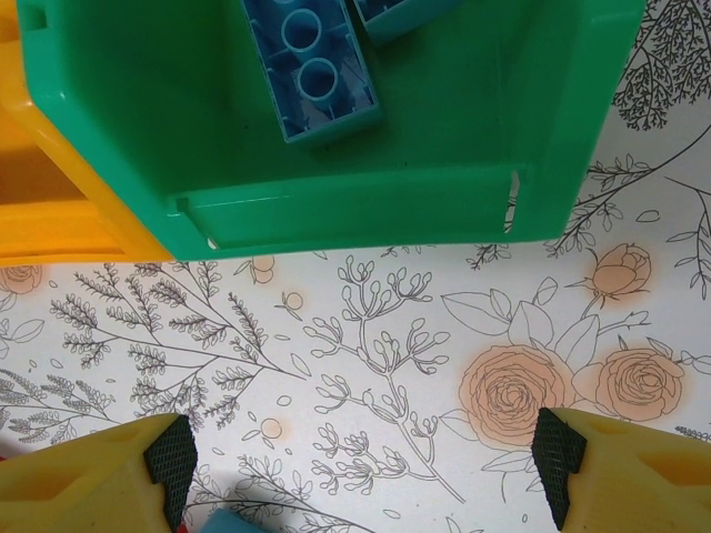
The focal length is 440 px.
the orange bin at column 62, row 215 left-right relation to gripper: Left
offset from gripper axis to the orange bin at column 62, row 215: Left by 9.7 centimeters and up by 2.8 centimeters
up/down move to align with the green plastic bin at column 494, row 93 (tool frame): Up by 6.3 centimeters
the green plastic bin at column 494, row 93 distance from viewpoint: 14.7 centimeters
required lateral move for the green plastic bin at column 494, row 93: Right
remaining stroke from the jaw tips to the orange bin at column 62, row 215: 6.4 centimeters
